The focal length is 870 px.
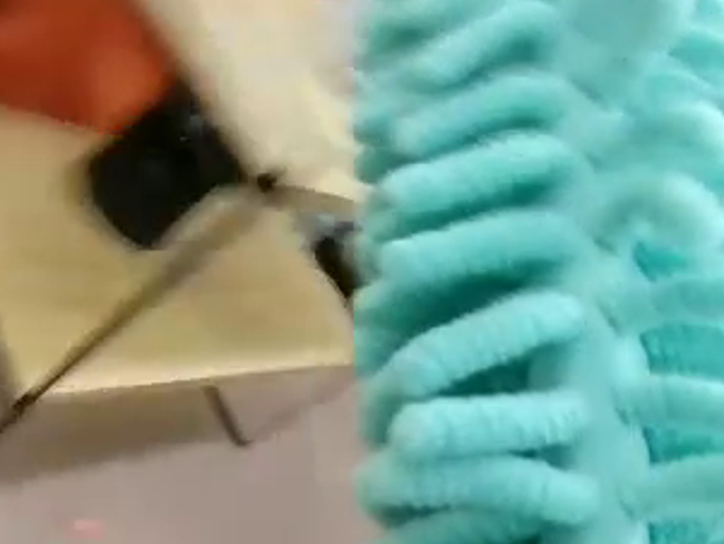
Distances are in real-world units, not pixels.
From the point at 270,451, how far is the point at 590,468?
0.837m

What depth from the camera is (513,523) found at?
10.1 cm

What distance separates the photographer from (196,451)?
2.602ft

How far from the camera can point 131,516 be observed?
66.7 cm

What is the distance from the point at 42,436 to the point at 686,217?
0.615 m

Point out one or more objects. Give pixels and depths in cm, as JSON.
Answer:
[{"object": "fluffy teal duster", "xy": [554, 302], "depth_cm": 10.3}]

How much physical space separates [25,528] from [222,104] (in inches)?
14.97

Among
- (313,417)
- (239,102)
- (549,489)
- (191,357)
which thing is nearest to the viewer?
(549,489)

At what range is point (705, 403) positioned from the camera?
100 mm

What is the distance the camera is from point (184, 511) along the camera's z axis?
72.6 cm

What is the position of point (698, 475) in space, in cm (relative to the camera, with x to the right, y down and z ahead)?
(4.0, 2.4, 9.8)

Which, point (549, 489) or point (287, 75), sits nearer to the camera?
point (549, 489)

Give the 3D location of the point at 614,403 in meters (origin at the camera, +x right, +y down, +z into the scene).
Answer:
(0.030, 0.016, 0.101)

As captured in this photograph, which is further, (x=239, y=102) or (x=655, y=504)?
(x=239, y=102)

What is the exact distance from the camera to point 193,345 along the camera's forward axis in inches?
22.55

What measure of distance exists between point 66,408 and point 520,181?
25.08 inches

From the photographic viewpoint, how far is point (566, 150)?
11.0cm

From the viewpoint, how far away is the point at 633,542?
98 mm
